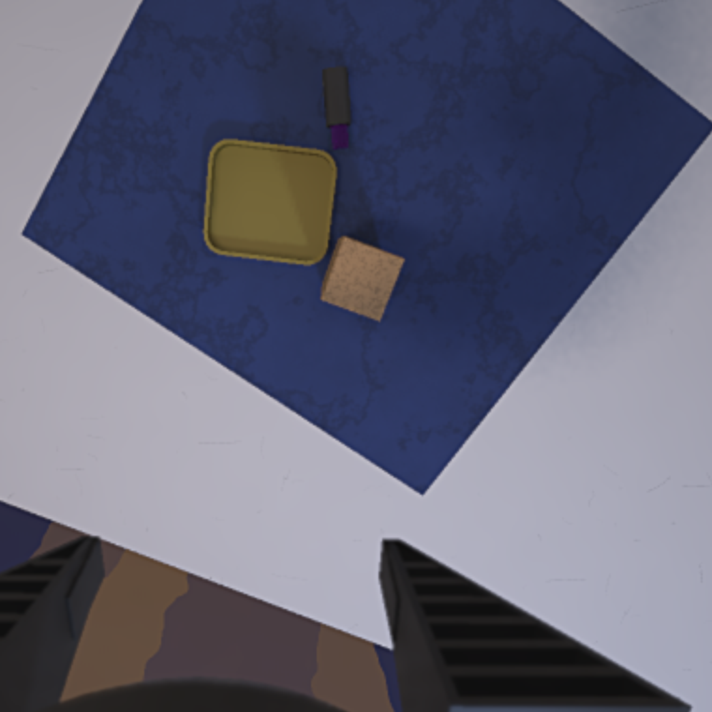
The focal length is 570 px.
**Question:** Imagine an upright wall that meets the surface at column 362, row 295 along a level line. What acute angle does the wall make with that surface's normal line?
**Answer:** about 0°

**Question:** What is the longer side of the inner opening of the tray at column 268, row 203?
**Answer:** about 86mm

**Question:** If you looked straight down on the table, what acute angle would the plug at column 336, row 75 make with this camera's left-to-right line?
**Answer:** about 86°

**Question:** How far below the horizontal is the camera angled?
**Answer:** about 79°

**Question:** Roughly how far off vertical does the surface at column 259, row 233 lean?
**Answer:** about 90°

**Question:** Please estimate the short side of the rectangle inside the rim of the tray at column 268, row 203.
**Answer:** about 74mm

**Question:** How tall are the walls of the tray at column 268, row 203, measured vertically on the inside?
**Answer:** about 11mm

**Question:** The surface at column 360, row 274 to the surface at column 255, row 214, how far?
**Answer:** about 146mm

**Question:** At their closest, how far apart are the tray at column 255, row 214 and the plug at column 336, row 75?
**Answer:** about 5mm

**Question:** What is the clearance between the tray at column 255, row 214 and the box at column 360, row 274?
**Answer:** about 6mm

